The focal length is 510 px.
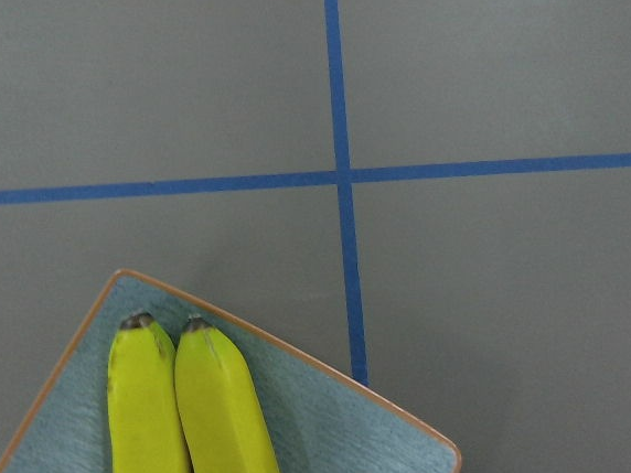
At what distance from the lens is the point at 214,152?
0.365 m

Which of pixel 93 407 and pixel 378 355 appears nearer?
pixel 93 407

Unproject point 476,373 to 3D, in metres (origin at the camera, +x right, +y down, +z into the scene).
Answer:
(0.103, 0.088, 0.328)

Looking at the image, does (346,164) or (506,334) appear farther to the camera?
(346,164)

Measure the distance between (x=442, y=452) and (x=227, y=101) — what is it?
270 millimetres

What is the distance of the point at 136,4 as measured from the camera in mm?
393

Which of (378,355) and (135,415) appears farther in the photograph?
(378,355)

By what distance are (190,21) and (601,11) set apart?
310mm

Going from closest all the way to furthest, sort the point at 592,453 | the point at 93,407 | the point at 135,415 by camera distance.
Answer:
the point at 135,415
the point at 93,407
the point at 592,453

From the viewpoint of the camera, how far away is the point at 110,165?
365 mm

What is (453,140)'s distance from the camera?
0.362 metres

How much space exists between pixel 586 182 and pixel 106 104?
0.346 metres

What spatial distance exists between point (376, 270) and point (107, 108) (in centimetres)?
22.7

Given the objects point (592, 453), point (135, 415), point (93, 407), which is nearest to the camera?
point (135, 415)

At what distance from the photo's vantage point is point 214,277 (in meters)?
0.345

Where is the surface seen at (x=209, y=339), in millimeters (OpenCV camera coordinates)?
(-54, 52, 261)

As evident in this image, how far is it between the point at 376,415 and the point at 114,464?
0.134 m

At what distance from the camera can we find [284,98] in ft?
1.223

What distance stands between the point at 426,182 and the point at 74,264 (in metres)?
0.248

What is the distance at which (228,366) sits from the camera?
25.8 centimetres

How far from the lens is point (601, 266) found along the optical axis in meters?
0.340

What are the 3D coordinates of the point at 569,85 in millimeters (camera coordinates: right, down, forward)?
(184, -110, 369)

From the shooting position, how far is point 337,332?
33.5 cm
